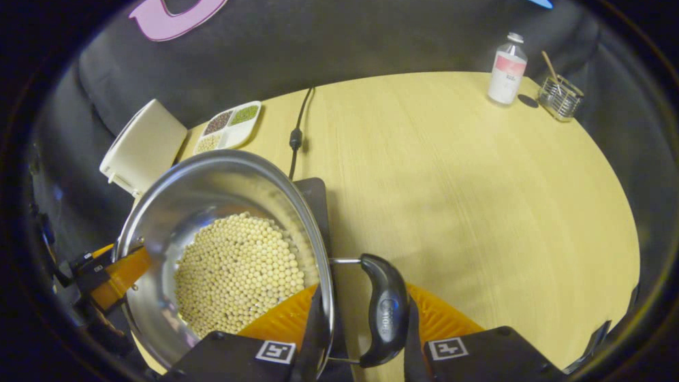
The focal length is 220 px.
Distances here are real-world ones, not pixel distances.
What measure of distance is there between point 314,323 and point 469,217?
0.743 feet

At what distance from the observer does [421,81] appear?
401 millimetres

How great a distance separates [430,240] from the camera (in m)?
0.23

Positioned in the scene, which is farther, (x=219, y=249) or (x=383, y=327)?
(x=219, y=249)

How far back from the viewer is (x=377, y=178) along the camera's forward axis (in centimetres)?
28.7

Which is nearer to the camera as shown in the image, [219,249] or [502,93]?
[219,249]

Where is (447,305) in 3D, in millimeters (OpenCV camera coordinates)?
(61, 74, 98)

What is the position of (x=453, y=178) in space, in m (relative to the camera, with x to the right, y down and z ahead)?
(0.153, -0.021, 0.265)

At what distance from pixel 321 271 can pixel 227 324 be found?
146 mm

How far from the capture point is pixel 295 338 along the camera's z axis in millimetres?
77

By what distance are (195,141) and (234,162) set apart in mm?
357

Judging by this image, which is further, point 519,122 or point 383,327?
point 519,122

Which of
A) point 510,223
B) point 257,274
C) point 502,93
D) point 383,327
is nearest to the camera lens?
point 383,327

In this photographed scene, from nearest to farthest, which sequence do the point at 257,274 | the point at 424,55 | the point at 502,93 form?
the point at 257,274 → the point at 502,93 → the point at 424,55

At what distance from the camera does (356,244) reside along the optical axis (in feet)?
0.80

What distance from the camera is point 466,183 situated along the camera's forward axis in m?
0.26

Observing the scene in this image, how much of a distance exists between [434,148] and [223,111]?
47.4 centimetres

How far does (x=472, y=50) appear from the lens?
34.1cm

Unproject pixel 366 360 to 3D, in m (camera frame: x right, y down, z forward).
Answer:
(0.013, 0.113, 0.091)

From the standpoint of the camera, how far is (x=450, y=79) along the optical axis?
1.296ft

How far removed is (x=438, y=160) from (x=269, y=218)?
23.8cm

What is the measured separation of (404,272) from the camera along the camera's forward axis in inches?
8.41

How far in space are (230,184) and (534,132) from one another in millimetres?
503
